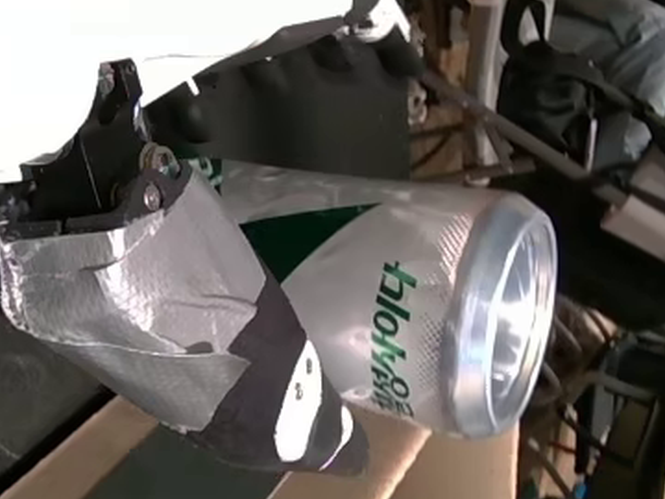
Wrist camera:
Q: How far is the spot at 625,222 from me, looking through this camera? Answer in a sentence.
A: Along the camera's viewing axis, the spot at 625,222 is 1.30 metres out.
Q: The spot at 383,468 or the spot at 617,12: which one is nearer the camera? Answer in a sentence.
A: Of the spot at 383,468 and the spot at 617,12, the one in front from the camera's view is the spot at 383,468.
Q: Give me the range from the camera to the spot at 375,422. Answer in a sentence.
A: From the viewpoint of this photo, the spot at 375,422 is 0.22 metres away.
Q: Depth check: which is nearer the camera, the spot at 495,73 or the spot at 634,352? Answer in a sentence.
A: For the spot at 495,73 versus the spot at 634,352, closer to the camera is the spot at 495,73.
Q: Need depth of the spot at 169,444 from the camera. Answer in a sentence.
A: The distance between the lens and the spot at 169,444 is 0.21 metres.
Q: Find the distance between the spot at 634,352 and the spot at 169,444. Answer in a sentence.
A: The segment joining the spot at 634,352 and the spot at 169,444 has a length of 2.78 metres.
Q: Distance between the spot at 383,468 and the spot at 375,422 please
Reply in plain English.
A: Straight-line distance, the spot at 383,468 to the spot at 375,422: 0.02 metres.
